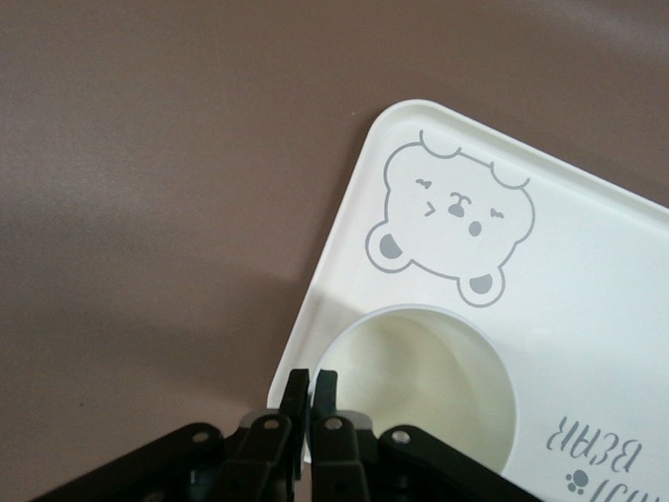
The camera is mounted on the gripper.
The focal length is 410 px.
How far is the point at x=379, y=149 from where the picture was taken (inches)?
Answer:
9.7 inches
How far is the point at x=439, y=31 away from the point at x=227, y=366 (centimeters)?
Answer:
24.5 centimeters
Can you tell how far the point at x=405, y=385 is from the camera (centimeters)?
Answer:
21.6 centimeters
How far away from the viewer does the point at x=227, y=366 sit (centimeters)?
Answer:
23.4 centimeters
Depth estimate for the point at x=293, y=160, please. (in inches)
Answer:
9.5 inches
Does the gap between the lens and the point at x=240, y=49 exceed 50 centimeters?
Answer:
no
